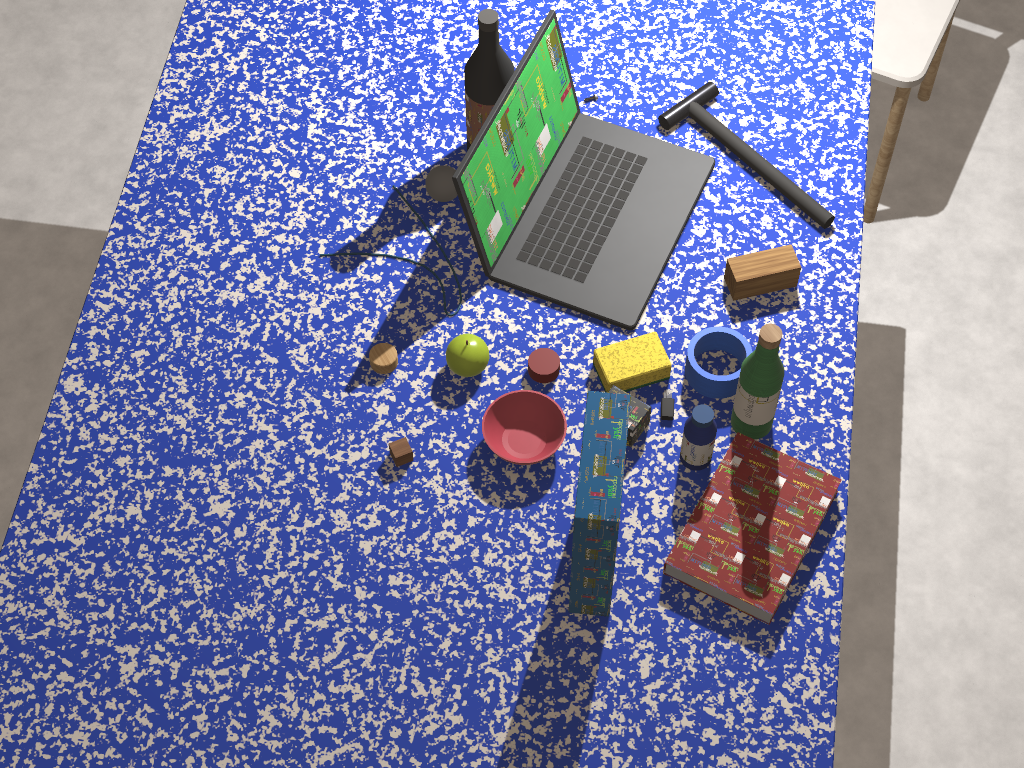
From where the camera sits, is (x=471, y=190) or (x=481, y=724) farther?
(x=471, y=190)

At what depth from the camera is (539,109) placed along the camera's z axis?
2.690 meters

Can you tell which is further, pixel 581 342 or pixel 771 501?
pixel 581 342

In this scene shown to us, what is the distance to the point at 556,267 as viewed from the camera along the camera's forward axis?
266.8 centimetres

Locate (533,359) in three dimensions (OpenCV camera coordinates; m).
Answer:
(0.031, -0.036, 2.568)

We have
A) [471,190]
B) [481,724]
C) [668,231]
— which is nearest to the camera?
[481,724]

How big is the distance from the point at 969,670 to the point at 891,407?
1.876 ft

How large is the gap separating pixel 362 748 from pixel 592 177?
0.984 meters

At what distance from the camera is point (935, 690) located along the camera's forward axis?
3.219 metres

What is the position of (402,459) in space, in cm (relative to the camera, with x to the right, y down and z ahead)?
(-15.5, 10.7, 249.0)

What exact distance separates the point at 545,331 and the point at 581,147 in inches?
13.69

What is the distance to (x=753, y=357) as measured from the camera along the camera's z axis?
7.842 ft

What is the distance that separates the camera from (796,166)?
9.145 ft

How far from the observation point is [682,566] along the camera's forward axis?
2.379 meters

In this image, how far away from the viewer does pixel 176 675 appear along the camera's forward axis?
233.4 cm

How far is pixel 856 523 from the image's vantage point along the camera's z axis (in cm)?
340.1

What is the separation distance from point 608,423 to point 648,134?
0.762 meters
